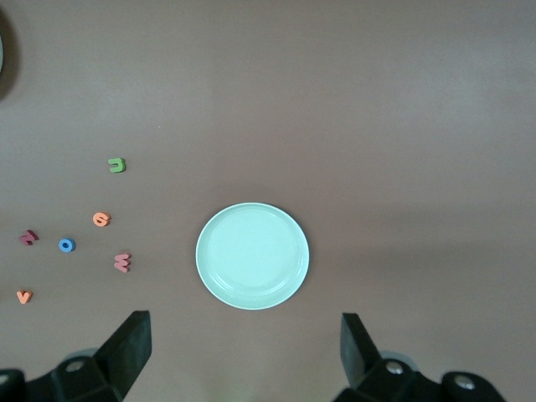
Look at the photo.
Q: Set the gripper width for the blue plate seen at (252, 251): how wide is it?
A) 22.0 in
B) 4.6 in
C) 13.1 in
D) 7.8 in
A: D)
